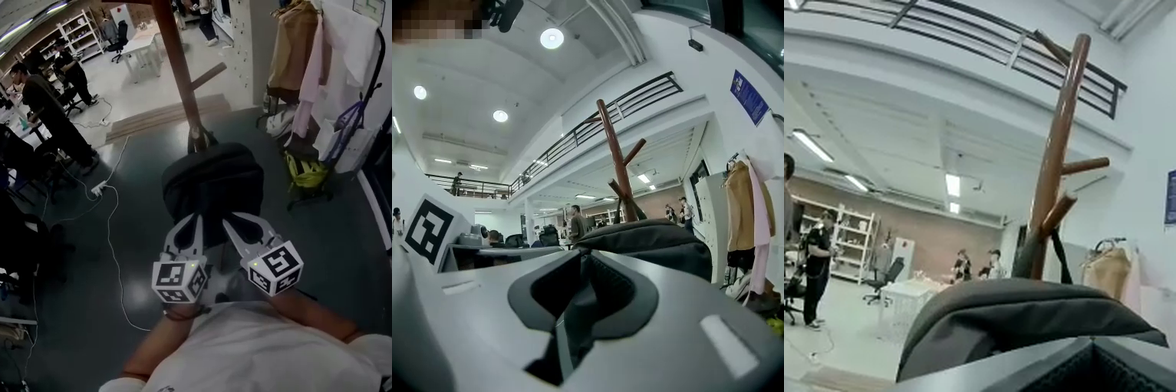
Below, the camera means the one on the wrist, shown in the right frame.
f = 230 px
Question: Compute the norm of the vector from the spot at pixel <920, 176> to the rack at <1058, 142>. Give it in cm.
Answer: approximately 484.2 cm

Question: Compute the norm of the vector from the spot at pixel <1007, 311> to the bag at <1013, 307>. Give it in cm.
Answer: approximately 0.7 cm

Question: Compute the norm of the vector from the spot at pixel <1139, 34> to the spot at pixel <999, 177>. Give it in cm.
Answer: approximately 319.4 cm

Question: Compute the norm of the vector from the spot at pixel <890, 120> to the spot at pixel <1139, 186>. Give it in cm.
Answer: approximately 306.2 cm

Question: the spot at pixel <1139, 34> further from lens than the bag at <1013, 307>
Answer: yes

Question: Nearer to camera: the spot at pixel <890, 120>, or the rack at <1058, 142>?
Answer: the rack at <1058, 142>

